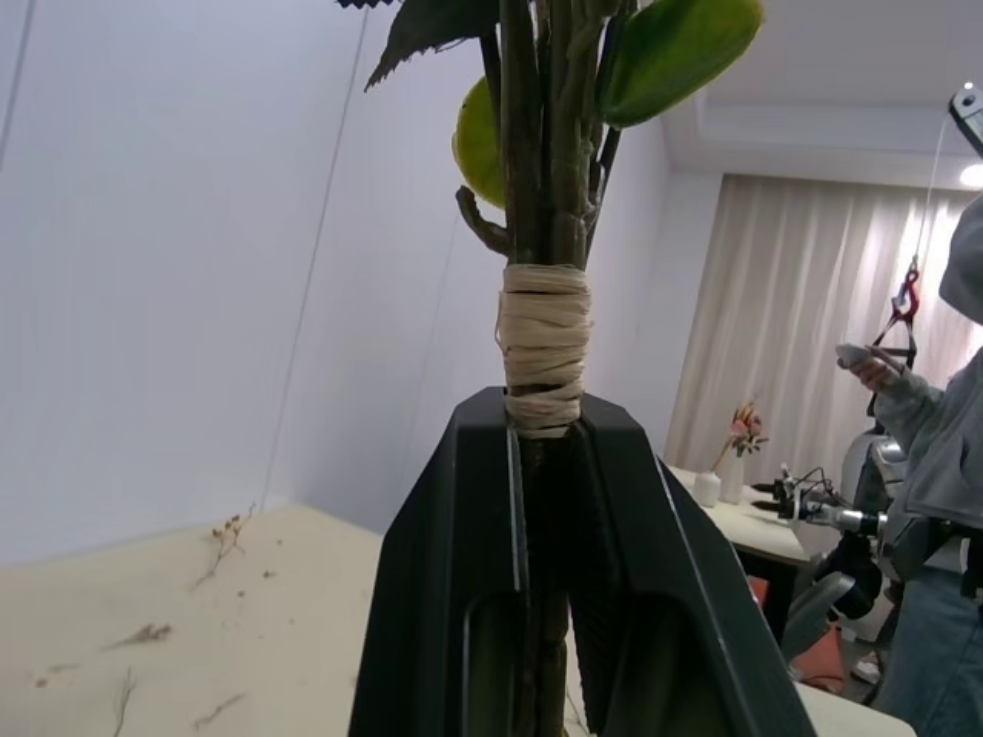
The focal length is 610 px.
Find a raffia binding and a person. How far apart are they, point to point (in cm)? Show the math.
Raffia binding: pixel (544, 346), depth ≈ 7.8 cm
Person: pixel (937, 459), depth ≈ 102.7 cm
Gap across the image ≈ 77.4 cm
Depth gap = 102.7 - 7.8 = 94.9 cm
Total distance = sqrt(gap across the image^2 + depth gap^2) = sqrt(77.4^2 + 94.9^2) = 122.5 cm
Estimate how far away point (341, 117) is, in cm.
77.4
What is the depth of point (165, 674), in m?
0.432
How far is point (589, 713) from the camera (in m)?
0.070
